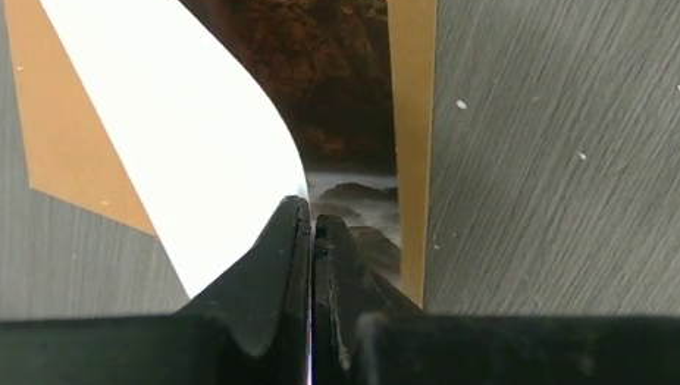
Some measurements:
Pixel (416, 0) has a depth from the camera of 12.1 inches.
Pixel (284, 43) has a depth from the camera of 14.2 inches.
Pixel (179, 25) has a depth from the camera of 7.5 inches.
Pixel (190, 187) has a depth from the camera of 8.2 inches.
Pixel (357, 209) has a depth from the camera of 14.5 inches.
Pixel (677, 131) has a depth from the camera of 10.3 inches.
